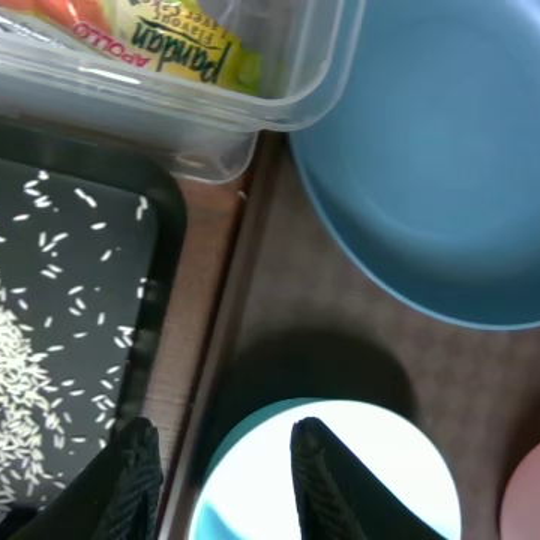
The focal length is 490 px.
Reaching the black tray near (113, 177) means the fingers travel 2.0 inches to the left, 0.5 inches up and 5.9 inches forward.
